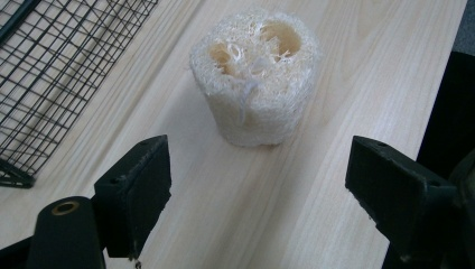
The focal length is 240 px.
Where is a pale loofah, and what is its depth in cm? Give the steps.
Position in the image: (254, 58)
Opposite edges: (208, 101), (319, 49)
Apparent size = √((319 − 208)² + (101 − 49)²) = 123 px
Real size ≈ 5.7 cm
Distance from the camera = focal length × real size ÷ apparent size = 240 × 5.7 ÷ 123 = 11.1 cm
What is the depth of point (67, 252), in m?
0.049
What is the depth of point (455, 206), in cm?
6.3
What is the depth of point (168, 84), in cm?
19.9
